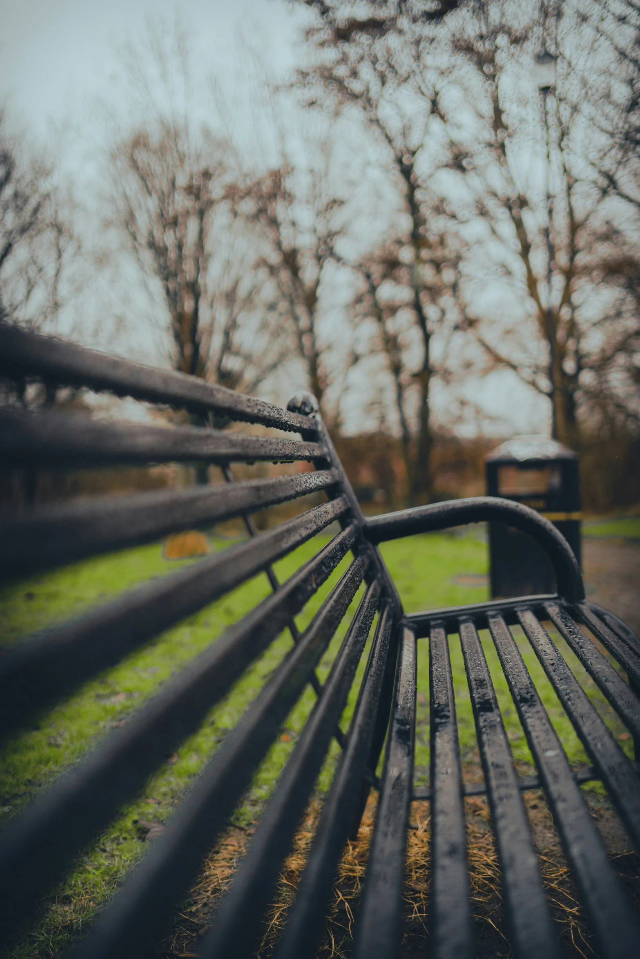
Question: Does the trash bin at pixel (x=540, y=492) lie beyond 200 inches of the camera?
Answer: No.

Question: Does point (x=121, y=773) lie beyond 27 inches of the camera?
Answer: No.

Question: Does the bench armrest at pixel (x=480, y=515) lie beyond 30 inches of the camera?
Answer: Yes.

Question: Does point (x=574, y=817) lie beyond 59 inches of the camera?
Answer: No.

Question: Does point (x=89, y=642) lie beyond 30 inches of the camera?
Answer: No.

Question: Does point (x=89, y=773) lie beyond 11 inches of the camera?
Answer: Yes.

